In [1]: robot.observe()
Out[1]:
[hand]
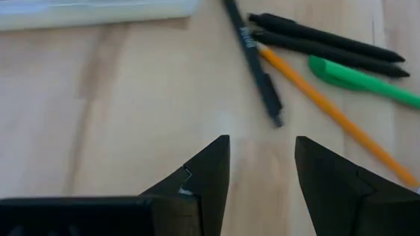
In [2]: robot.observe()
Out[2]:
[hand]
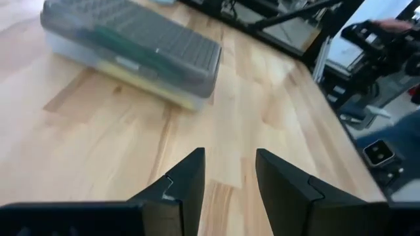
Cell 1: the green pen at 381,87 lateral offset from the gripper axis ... 10.2 centimeters right
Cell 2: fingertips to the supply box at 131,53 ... 10.3 centimeters left, 4.5 centimeters up, 15.5 centimeters forward
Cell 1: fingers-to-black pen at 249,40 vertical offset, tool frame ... 3.8 centimeters up
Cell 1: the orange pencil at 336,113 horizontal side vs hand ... right
